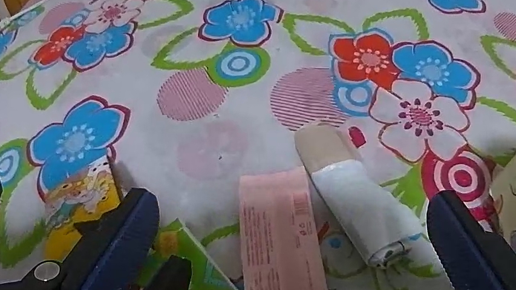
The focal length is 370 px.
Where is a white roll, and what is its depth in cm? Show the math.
Position in the image: (356, 199)
Opposite edges: (338, 222), (387, 189)
Size in pixels = √((387 − 338)² + (222 − 189)²) = 59 px
Real size ≈ 3.0 cm
Distance from the camera = focal length × real size / size in pixels = 370 × 3.0 / 59 = 18.8 cm
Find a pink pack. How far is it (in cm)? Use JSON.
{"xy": [284, 260], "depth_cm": 16.7}
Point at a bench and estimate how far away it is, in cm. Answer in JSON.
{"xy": [235, 157], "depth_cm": 22.4}
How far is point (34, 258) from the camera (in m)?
0.168
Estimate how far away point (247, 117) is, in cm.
24.7
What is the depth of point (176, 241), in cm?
16.1
